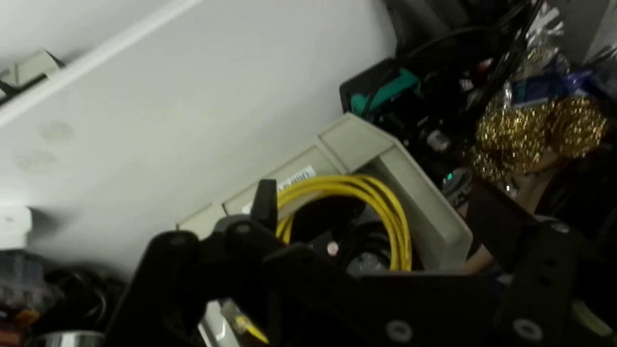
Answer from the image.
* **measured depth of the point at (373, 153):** 12.7 in.
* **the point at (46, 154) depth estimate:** 10.6 in.
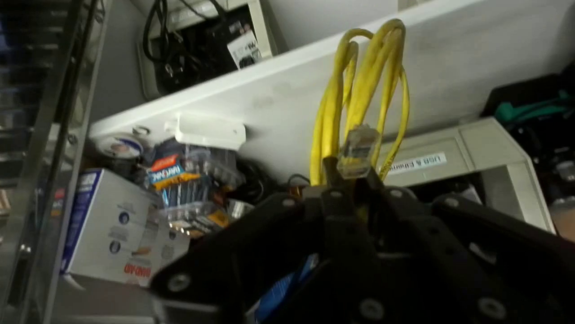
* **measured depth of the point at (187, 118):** 14.0 in.
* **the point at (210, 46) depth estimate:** 21.0 in.
